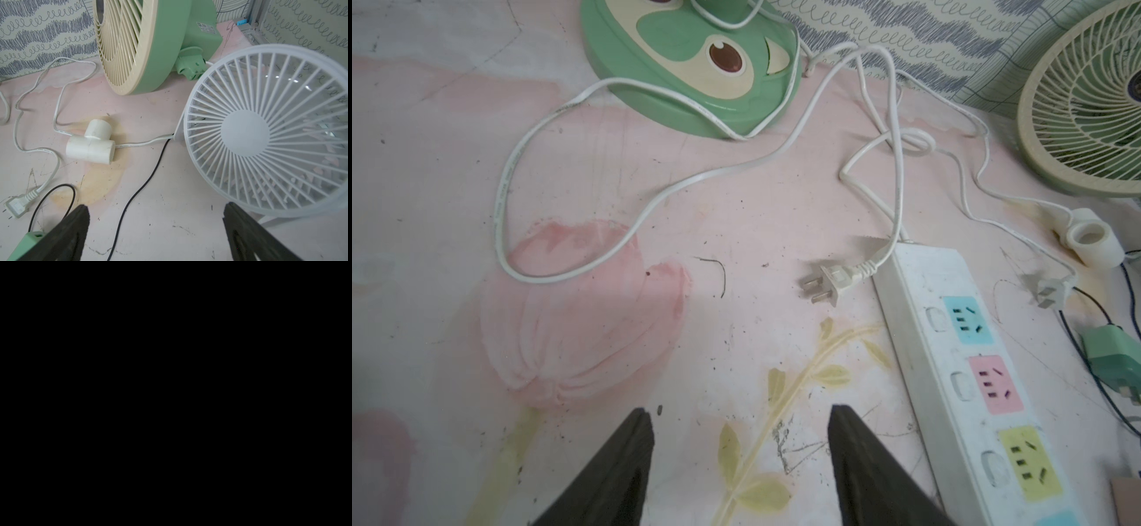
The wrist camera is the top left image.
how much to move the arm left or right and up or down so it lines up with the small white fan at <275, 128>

right 8.6 cm, up 4.1 cm

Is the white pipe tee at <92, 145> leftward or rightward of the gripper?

left

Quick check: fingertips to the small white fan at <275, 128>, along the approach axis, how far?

3.2 cm

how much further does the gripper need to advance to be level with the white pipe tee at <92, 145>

10.7 cm

